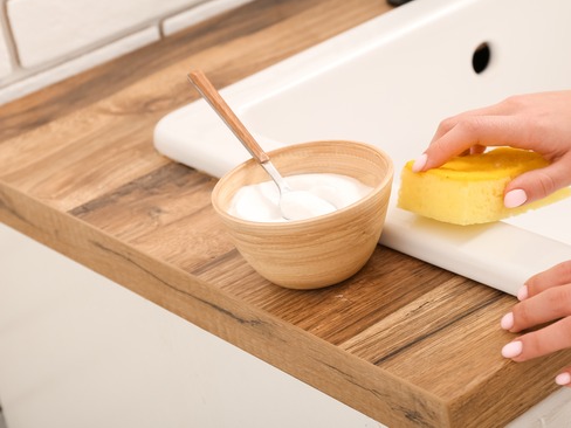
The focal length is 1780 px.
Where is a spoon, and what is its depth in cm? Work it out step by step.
Location: (286, 193)
Edge pixels: (191, 71), (311, 215)
Apparent span = √((311 − 191)² + (215 − 71)²) = 187 px
Physical span ≈ 12.6 cm
Depth = focal length × physical span ÷ apparent span = 1780 × 12.6 ÷ 187 = 119.9 cm
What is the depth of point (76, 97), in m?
1.602
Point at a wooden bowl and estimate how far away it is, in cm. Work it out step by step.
Location: (317, 234)
Edge pixels: (240, 250), (392, 178)
Apparent span = √((392 − 240)² + (250 − 178)²) = 168 px
Physical span ≈ 11.2 cm
Depth = focal length × physical span ÷ apparent span = 1780 × 11.2 ÷ 168 = 118.7 cm
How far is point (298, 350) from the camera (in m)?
1.180
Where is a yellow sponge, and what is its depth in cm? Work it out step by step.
Location: (470, 187)
Edge pixels: (399, 198), (569, 188)
Apparent span = √((569 − 399)² + (198 − 188)²) = 170 px
Physical span ≈ 11.7 cm
Depth = focal length × physical span ÷ apparent span = 1780 × 11.7 ÷ 170 = 122.5 cm
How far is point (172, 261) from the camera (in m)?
1.265
